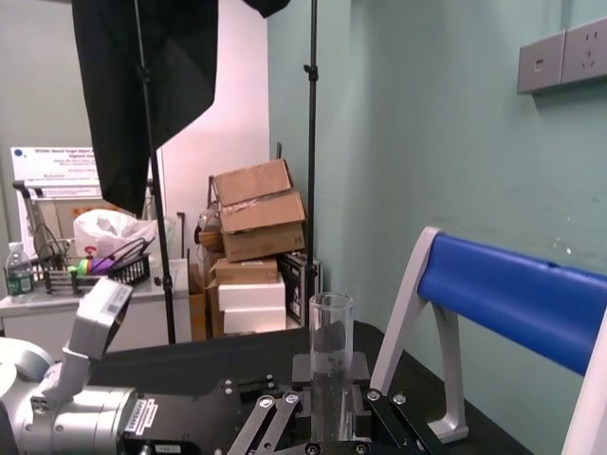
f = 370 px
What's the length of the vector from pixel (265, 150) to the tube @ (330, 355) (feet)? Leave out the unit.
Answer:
8.6
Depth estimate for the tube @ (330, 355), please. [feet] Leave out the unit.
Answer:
0.5
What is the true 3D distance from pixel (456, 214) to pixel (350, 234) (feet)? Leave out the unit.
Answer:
2.0
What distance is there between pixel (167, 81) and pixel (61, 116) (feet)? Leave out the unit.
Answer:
5.8
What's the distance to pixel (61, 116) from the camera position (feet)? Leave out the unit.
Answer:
7.9
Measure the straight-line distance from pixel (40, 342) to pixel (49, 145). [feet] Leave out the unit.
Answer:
6.0
